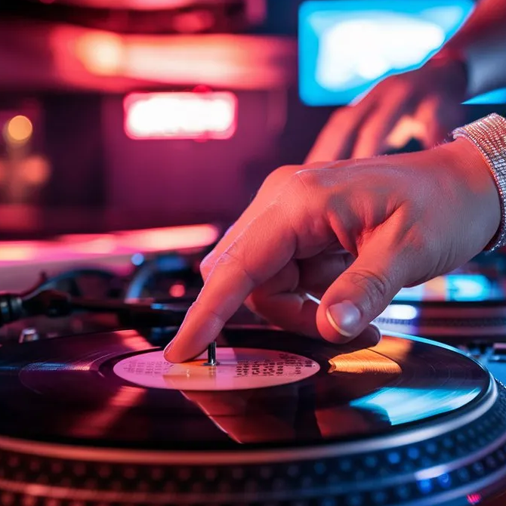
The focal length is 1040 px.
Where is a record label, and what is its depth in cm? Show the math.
Position in the image: (221, 373)
Endpoints: (113, 371), (320, 367)
Size in the image = √((320 - 113)² + (371 - 367)²) = 207 px
Real size ≈ 10.8 cm
Distance = focal length × real size / size in the image = 1040 × 10.8 / 207 = 54.3 cm
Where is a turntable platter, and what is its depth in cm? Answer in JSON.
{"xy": [196, 390], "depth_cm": 49.4}
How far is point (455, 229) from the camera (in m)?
0.53
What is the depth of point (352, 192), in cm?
51.8
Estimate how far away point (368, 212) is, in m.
0.52
